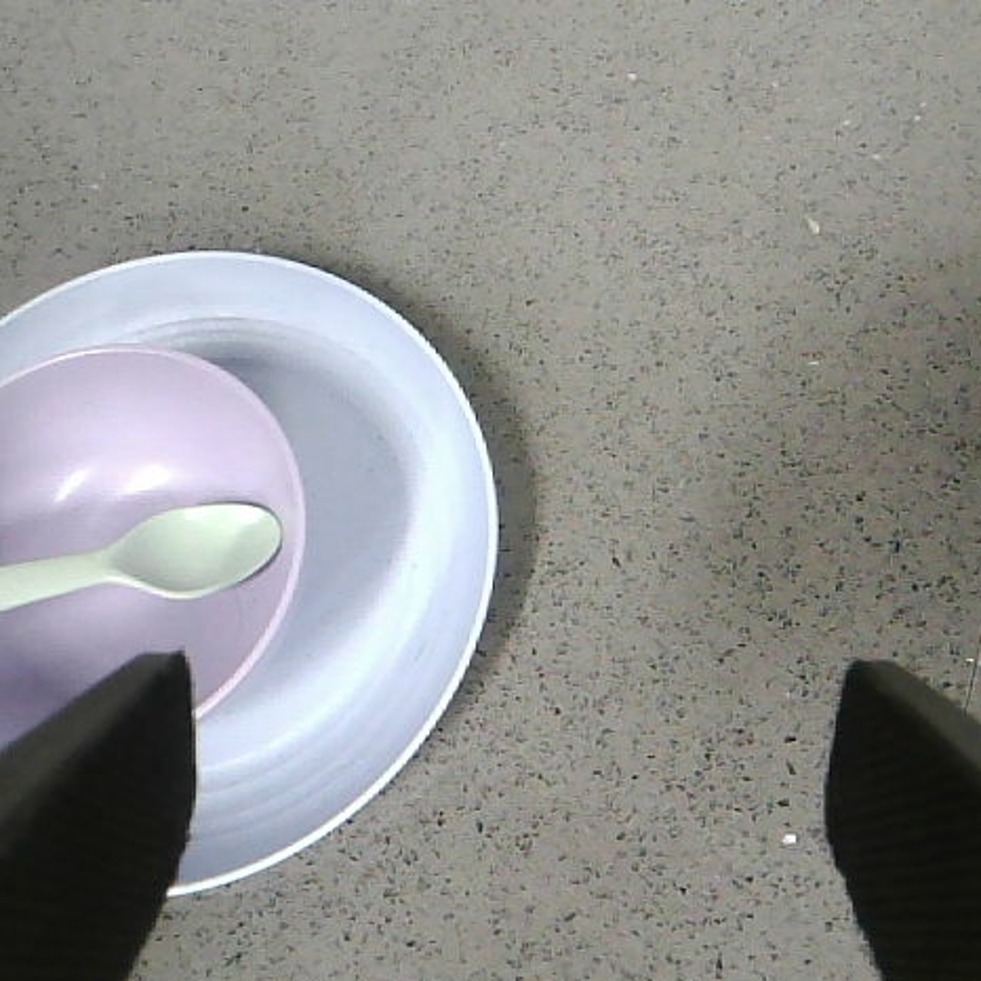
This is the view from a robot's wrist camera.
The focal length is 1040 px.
Input: From the fingertips, how far forward (along the gripper axis) is the plate, in m?
Output: 0.200
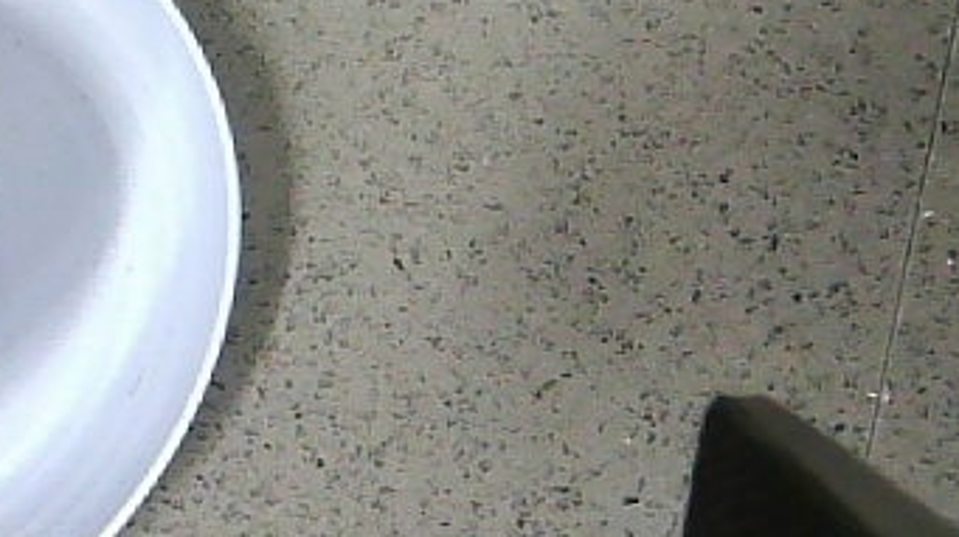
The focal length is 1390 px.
Input: From the fingertips, how far forward (along the gripper axis) is the bowl near <57, 406>, in m?
Output: 0.204
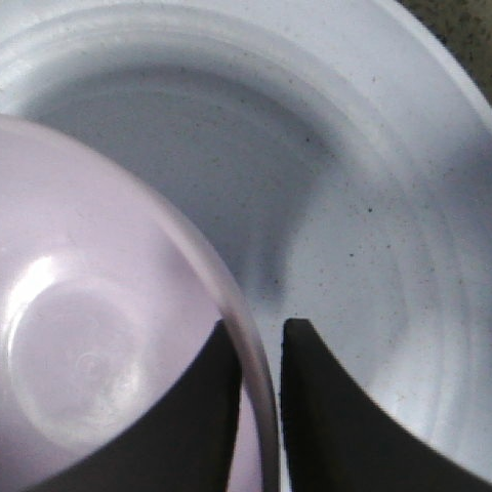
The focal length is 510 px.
Input: From the fingertips, how far forward (along the gripper axis) is the plate near <338, 158>, in m?
Output: 0.033
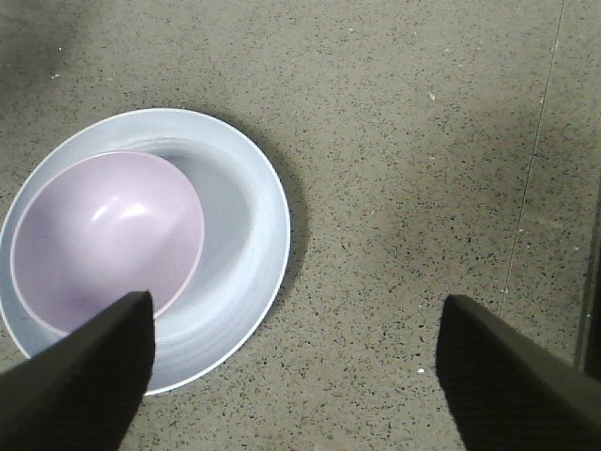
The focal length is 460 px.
Input: From the fingertips, how far forward (along the gripper axis) is the bowl near <111, 227>, in m?
Output: 0.247
